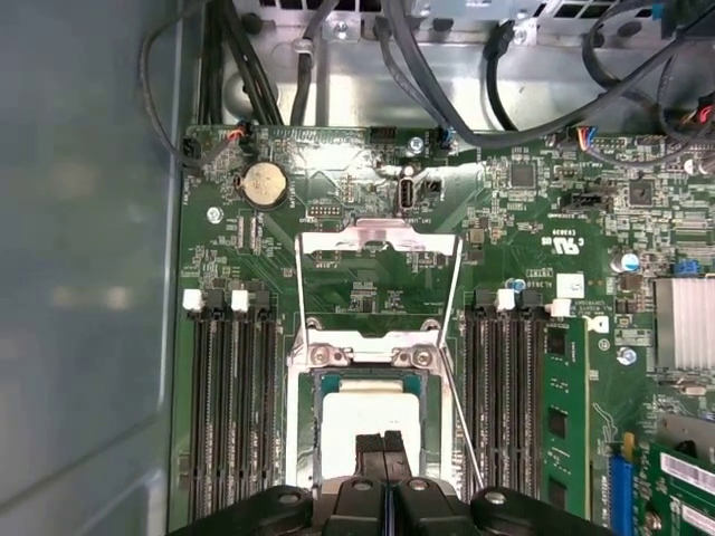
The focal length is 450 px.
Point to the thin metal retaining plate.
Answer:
(380,239)

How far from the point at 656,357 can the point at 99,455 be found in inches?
9.32

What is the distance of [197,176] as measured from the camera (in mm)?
210

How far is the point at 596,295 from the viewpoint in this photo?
0.685 feet

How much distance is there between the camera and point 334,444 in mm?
194

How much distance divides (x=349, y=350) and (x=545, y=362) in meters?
0.087

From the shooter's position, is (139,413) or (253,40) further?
(253,40)

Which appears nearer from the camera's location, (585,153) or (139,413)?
(139,413)

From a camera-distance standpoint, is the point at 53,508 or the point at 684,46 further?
the point at 684,46

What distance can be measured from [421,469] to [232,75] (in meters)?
0.214

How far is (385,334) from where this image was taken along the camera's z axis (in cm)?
19.7

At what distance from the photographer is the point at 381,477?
120 millimetres

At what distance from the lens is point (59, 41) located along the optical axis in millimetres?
123

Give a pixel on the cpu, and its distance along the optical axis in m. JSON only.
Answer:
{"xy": [363, 408], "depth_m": 0.195}

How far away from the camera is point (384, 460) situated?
0.433 feet

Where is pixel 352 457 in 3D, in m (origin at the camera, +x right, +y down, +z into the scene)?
(-0.001, 0.079, 0.189)

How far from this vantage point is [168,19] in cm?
19.5

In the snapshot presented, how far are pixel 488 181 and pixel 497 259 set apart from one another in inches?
1.49

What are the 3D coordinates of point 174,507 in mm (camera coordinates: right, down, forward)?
(-81, 106, 197)
